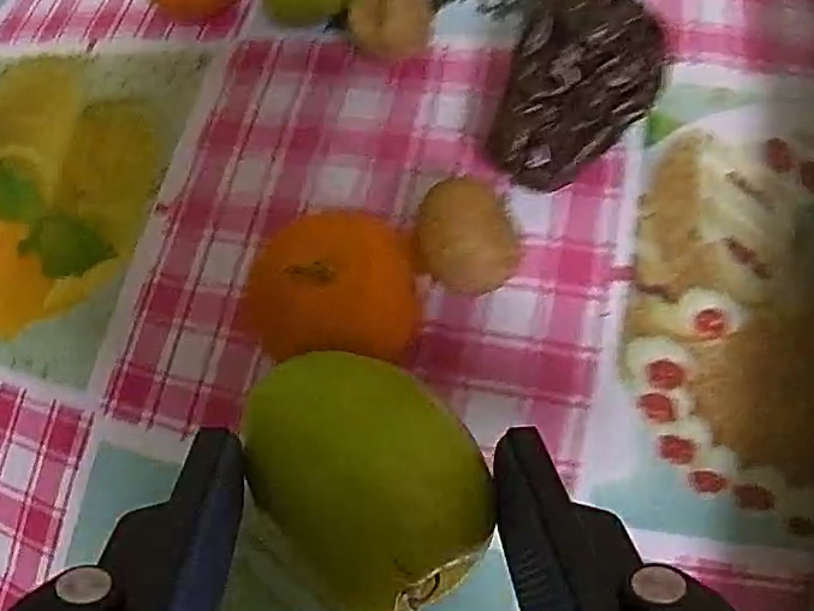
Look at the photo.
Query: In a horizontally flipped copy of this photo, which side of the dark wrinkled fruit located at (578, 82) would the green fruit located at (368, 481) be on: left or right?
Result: right
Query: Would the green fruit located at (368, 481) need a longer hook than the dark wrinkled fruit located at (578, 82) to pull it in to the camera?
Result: no
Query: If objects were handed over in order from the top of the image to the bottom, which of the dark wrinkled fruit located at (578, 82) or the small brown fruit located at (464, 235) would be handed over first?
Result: the dark wrinkled fruit
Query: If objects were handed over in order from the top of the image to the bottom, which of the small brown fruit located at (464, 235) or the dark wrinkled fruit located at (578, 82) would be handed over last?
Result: the small brown fruit
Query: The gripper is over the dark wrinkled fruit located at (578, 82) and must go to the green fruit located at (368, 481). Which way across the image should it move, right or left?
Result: left
